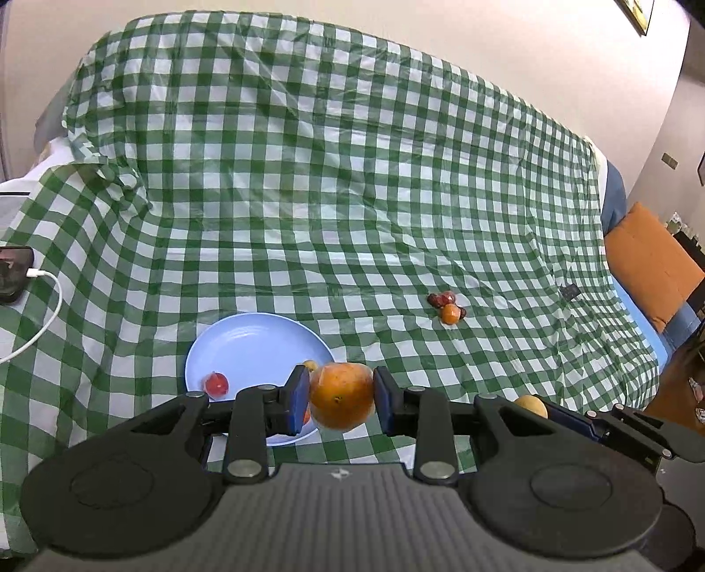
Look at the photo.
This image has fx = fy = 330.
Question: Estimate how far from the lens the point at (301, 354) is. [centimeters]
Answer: Around 45.4cm

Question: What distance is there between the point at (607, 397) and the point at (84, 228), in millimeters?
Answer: Around 1056mm

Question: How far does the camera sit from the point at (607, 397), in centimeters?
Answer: Around 54.8cm

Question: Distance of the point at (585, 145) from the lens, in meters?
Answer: Around 0.908m

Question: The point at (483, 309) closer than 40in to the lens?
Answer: Yes

